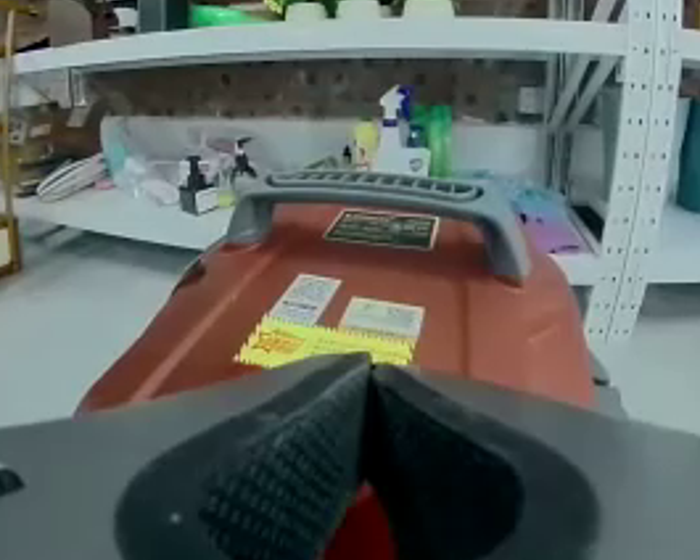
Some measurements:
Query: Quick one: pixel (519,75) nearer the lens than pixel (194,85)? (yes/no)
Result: Yes
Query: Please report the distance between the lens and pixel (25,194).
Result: 1.061 m
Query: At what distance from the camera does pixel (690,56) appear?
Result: 0.466 m
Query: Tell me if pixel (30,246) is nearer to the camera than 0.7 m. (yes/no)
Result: No
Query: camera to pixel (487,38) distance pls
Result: 0.545 m
